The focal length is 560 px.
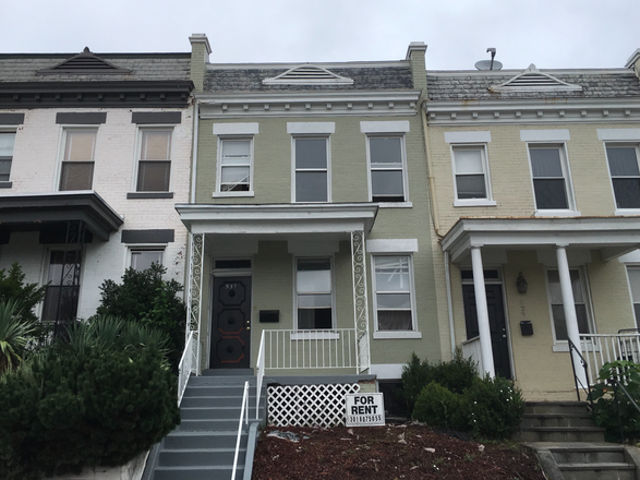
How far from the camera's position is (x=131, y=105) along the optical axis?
1351cm

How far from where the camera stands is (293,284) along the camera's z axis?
1240 centimetres

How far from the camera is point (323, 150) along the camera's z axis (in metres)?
13.6

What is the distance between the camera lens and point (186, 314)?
11425mm

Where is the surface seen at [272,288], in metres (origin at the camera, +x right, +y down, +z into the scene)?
(-1.06, 1.07, 12.36)

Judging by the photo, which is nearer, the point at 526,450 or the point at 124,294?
the point at 526,450

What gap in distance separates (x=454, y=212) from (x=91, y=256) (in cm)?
824

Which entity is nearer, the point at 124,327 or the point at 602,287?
the point at 124,327

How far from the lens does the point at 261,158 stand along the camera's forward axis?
13354mm

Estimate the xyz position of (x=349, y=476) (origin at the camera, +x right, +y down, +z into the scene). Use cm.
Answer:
(39, 312, 745)

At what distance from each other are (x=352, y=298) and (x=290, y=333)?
1.55 metres

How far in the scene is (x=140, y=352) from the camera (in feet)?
25.9

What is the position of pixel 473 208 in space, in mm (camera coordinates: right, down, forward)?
(3530, -714, 12998)

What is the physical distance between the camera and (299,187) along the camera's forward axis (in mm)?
13298

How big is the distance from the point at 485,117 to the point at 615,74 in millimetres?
3743

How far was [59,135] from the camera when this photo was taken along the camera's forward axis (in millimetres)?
13267

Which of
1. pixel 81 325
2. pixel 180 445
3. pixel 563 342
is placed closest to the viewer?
pixel 180 445

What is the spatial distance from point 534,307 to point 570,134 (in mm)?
4356

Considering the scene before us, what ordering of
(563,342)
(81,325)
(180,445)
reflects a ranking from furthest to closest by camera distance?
(563,342), (81,325), (180,445)

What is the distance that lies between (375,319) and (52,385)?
7.16 metres

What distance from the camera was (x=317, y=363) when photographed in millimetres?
11751

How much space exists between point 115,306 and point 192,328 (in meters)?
1.60
